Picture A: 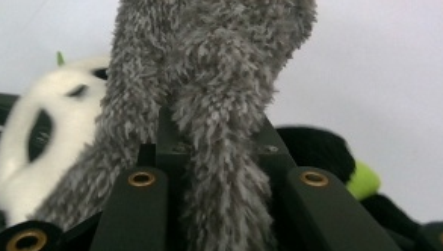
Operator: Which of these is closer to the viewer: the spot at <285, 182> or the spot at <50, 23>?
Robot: the spot at <285, 182>
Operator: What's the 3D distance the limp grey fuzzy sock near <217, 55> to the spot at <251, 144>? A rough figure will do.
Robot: 3 centimetres
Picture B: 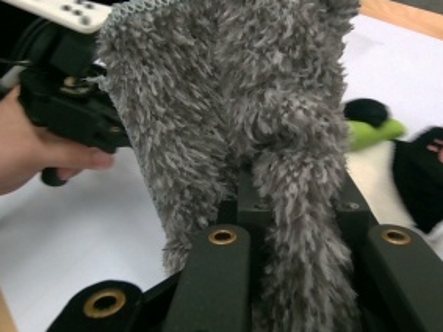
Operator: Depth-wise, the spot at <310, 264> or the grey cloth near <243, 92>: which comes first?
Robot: the spot at <310, 264>
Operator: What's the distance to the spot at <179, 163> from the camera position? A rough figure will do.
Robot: 10 centimetres
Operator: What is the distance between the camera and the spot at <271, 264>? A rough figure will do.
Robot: 8 centimetres
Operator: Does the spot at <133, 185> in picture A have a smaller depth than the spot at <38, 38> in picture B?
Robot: yes
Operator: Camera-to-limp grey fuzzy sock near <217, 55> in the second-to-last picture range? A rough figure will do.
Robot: 9 centimetres
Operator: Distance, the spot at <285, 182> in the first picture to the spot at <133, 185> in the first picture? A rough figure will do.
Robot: 3 centimetres
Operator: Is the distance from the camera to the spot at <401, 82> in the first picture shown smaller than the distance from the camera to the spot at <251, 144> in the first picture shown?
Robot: no
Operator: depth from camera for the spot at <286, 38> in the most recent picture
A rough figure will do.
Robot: 9 centimetres
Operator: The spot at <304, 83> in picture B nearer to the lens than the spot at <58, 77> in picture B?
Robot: yes
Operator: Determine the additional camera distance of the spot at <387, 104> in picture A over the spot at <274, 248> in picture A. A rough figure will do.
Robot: 16 centimetres
